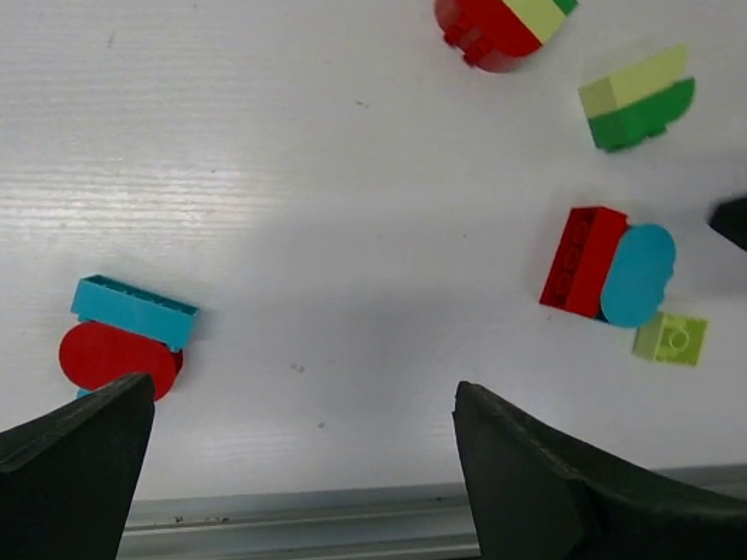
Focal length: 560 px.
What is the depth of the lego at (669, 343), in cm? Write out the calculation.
Physical size ≈ 3.0 cm
Opposite edges: (666, 361), (674, 315)
Size in pixels = √((674 - 666)² + (361 - 315)²) = 47 px
Depth = focal length × physical size / size in pixels = 560 × 3.0 / 47 = 35.7 cm
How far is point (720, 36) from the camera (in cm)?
33.8
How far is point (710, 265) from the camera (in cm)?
36.3
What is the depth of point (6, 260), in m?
0.315
